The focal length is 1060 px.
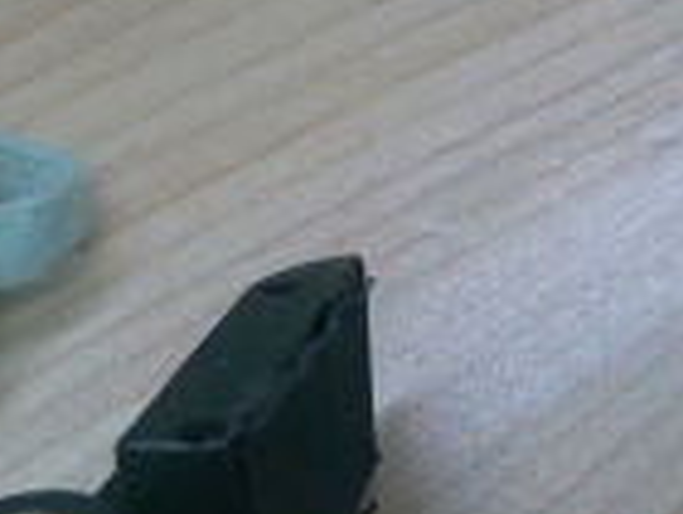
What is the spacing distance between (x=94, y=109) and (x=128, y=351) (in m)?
0.035

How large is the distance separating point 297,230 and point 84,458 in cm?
3.3

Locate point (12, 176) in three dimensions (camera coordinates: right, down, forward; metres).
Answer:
(-0.036, -0.009, 0.129)

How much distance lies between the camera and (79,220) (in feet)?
0.413

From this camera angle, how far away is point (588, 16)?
134 millimetres

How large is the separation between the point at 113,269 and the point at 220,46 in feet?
0.111

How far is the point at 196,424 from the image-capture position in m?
0.070

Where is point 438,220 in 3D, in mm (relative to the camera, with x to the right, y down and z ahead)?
(12, -4, 122)

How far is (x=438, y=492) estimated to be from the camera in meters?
0.105

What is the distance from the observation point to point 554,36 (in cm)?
13.4

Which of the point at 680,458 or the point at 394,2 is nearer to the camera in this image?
the point at 680,458

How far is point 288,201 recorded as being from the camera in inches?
4.99

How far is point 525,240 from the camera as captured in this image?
0.389ft

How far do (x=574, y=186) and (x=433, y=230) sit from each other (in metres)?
0.017

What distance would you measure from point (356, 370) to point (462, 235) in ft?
0.118

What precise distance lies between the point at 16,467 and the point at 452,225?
0.171ft

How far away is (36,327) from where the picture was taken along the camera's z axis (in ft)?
0.406

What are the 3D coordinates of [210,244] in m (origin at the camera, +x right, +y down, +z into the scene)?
(-0.014, -0.001, 0.125)

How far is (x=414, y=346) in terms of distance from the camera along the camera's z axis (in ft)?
0.375
